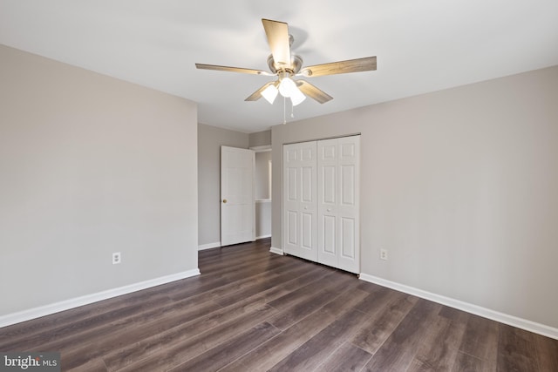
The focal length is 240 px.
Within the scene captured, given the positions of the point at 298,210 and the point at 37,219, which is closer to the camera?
the point at 37,219

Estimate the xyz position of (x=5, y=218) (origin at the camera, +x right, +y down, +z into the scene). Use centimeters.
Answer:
(-230, 27, 200)

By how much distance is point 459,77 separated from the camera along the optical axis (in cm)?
233

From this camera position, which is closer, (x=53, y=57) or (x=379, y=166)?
(x=53, y=57)

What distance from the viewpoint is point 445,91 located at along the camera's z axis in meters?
2.60

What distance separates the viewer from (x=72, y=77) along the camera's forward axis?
231cm

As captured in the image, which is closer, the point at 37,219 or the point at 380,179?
the point at 37,219

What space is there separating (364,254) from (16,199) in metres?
3.71

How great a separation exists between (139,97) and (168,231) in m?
1.63

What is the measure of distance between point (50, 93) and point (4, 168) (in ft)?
2.49

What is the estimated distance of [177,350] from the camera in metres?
1.78

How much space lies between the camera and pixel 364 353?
1.79 meters

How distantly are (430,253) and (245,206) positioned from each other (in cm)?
340

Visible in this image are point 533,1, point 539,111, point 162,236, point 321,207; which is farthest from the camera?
point 321,207

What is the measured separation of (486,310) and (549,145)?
1635mm

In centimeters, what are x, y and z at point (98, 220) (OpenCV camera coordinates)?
(-188, 36, 248)

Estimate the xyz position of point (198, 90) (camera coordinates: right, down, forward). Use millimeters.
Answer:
(-951, -1130, 2801)

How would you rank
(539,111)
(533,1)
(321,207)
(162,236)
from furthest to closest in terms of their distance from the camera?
(321,207)
(162,236)
(539,111)
(533,1)

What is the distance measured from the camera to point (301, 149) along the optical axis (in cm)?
397

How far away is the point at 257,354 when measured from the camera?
1760mm

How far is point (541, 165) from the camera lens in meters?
2.11

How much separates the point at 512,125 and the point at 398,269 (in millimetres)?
1876

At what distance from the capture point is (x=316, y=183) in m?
3.78
